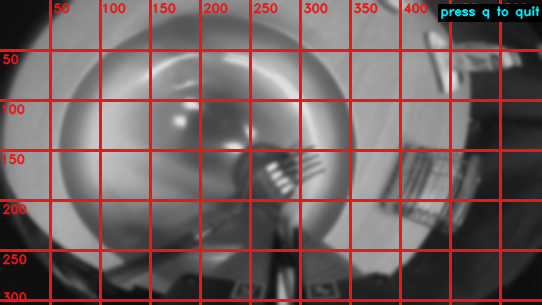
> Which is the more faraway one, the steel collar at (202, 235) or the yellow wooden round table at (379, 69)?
I think the yellow wooden round table.
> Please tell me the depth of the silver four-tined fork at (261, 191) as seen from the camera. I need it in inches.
The camera is 5.4 inches from the silver four-tined fork at (261, 191).
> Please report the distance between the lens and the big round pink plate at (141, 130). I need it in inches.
About 4.2 inches.
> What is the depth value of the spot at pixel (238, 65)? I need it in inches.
About 4.7 inches.
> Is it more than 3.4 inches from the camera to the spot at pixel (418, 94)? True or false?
True.
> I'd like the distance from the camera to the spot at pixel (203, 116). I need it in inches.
That's 4.8 inches.
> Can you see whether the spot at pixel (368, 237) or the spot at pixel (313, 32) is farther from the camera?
Probably the spot at pixel (368, 237).
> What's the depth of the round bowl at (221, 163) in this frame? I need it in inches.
Roughly 5.2 inches from the viewpoint.
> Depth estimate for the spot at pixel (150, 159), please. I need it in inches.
Maybe 4.4 inches.
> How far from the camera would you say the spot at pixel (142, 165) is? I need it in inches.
Somewhere near 4.3 inches.
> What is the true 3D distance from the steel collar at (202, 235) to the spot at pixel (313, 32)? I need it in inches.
About 8.4 inches.
